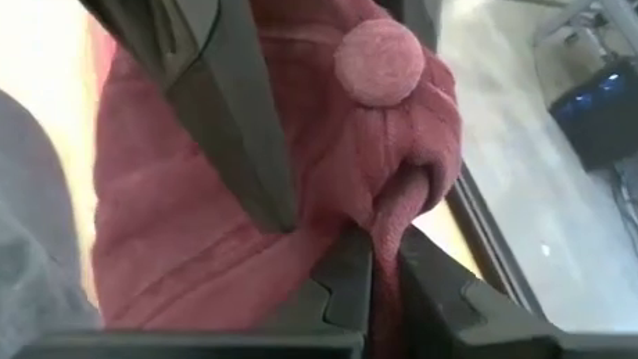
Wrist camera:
**How wide must the gripper open to fit around the top button (cm)? Round it.**
About 2cm

**Give me the depth of the top button. Answer in cm. Round it.**
About 10cm

